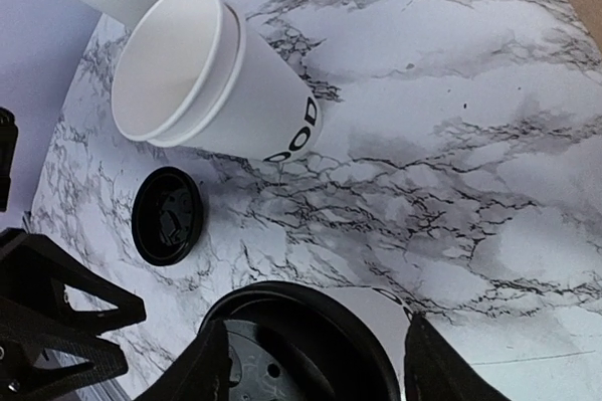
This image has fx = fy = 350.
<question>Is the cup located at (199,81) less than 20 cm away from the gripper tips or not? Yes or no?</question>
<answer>yes</answer>
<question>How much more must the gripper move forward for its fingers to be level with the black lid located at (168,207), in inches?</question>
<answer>7.9 in ahead.</answer>
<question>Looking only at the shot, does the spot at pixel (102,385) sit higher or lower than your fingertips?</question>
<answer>In the shot, the spot at pixel (102,385) appears lower than the fingertips.</answer>
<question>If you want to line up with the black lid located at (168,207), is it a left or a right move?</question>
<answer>Left, as far as I can tell.</answer>
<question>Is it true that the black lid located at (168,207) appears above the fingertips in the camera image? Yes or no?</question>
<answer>Yes.</answer>
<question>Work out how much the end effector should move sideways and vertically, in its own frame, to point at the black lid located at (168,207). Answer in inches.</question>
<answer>Shift 5.5 in to the left and 3.4 in down.</answer>
